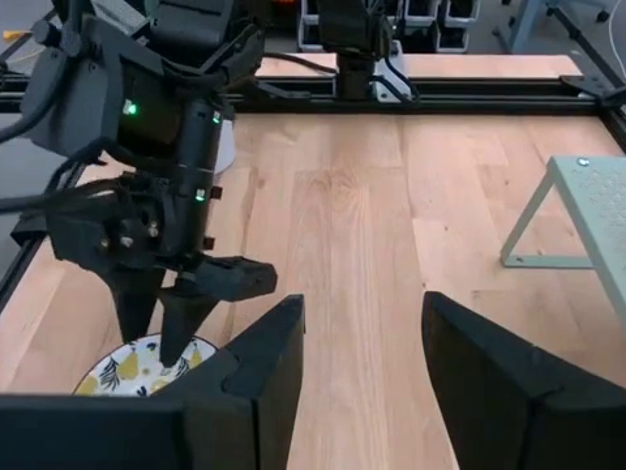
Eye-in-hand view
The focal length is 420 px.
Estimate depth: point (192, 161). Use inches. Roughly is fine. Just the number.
11
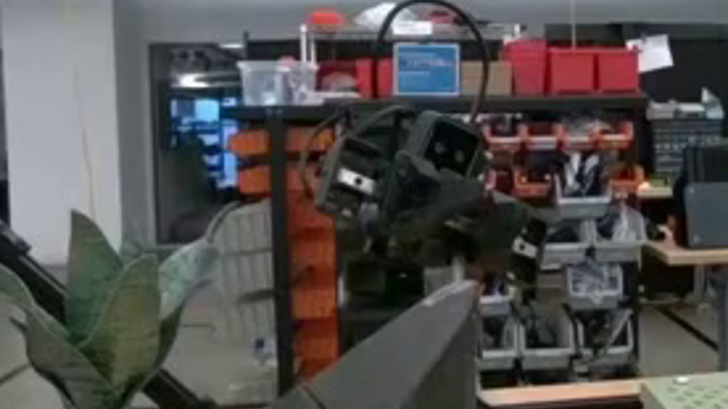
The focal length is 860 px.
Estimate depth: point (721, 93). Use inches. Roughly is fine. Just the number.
182
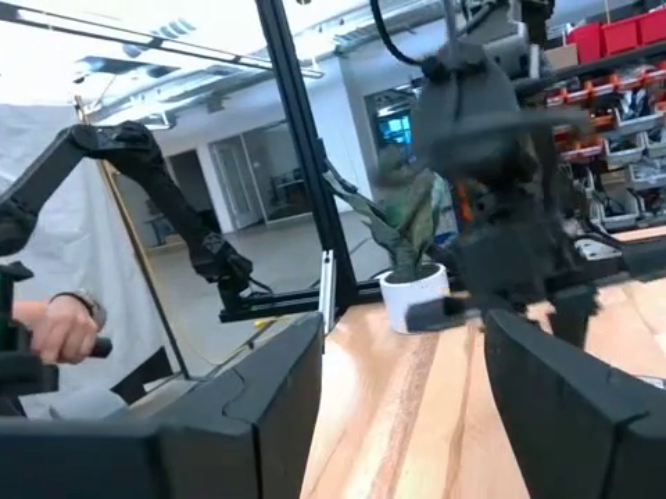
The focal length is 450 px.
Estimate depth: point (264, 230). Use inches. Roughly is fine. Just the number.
189
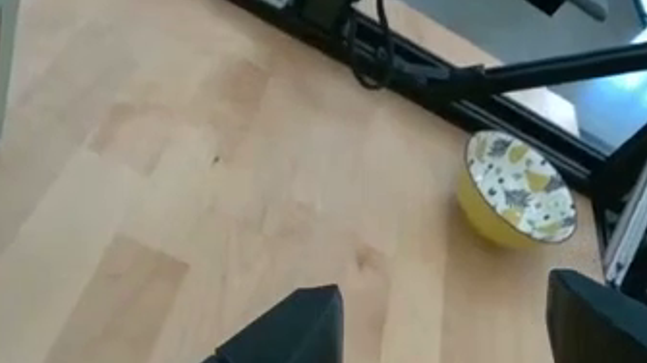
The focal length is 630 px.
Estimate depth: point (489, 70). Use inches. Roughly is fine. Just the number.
24
